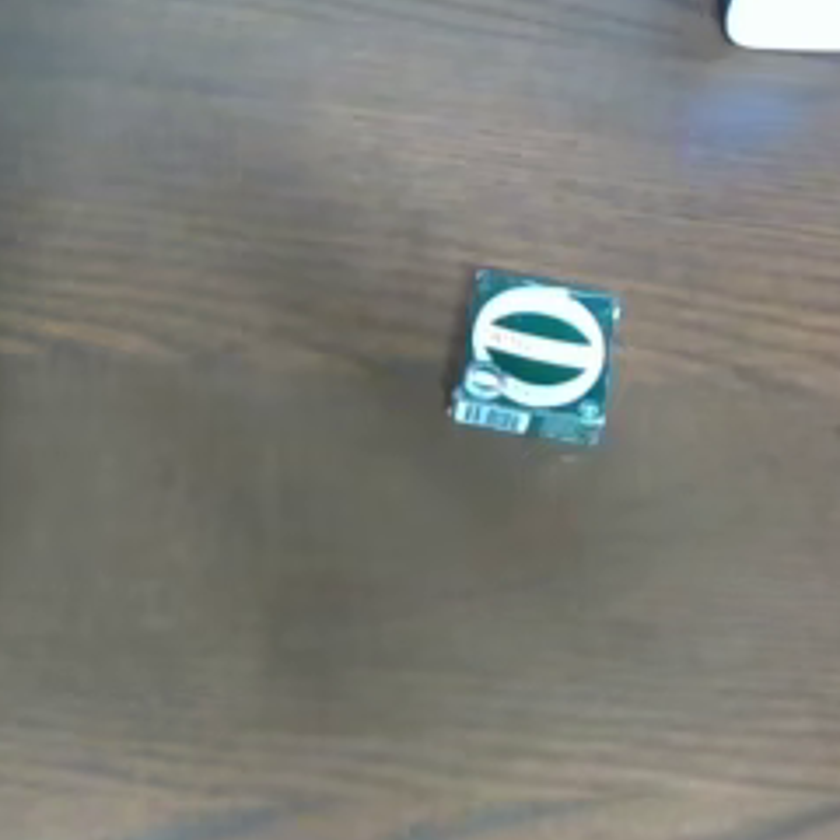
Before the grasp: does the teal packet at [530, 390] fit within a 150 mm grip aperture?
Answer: Yep.
